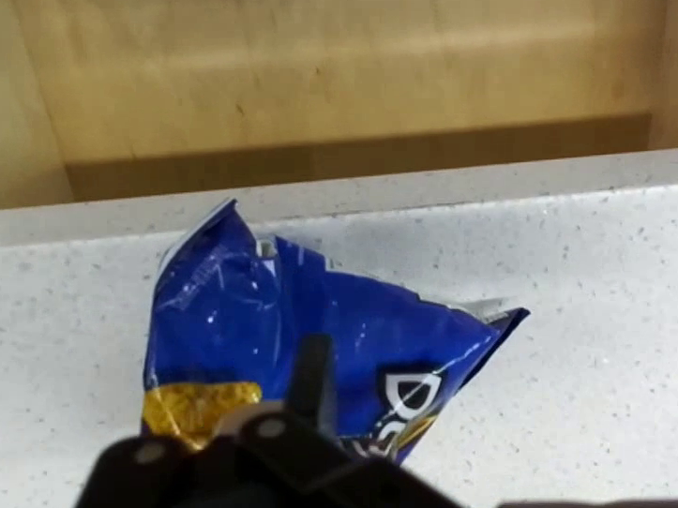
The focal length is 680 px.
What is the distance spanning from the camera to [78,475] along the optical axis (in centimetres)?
31.1

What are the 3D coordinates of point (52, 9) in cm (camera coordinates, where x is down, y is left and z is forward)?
(-12.4, 14.5, 36.5)

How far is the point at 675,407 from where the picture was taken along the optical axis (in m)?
0.304

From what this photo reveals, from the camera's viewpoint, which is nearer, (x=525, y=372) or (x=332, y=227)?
(x=332, y=227)

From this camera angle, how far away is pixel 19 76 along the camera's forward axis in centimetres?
36.1

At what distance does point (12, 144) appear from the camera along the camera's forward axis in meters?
0.345

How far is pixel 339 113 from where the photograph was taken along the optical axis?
394mm

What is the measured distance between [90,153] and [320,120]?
13.1cm

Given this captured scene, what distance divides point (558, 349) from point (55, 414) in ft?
0.701

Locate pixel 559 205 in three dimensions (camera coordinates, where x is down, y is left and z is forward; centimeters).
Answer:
(-1.8, -8.3, 25.4)

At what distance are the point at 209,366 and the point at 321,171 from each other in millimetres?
222

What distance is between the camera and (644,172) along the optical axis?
26.3 cm

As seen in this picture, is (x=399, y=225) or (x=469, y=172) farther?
(x=469, y=172)

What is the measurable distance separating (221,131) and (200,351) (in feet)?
0.714

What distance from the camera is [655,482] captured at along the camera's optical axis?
1.074 feet

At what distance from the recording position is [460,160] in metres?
0.408

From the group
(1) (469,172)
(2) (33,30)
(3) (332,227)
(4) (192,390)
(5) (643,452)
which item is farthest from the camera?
(2) (33,30)

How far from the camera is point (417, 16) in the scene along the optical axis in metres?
0.370

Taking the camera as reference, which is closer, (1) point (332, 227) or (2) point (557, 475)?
(1) point (332, 227)

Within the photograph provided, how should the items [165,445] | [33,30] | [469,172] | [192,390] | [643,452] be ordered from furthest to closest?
[33,30] > [643,452] > [469,172] > [192,390] > [165,445]

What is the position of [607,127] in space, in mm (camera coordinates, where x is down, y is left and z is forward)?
(-76, -160, 400)

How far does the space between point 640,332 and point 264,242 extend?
0.168m
